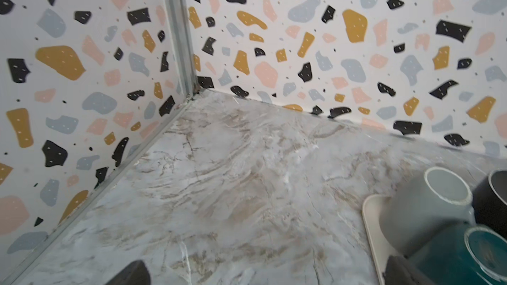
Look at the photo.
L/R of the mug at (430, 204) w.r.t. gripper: right
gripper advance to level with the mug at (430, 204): 147 mm
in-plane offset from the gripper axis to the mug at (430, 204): 184 mm right / 100 mm down
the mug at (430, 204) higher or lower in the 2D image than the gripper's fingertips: higher
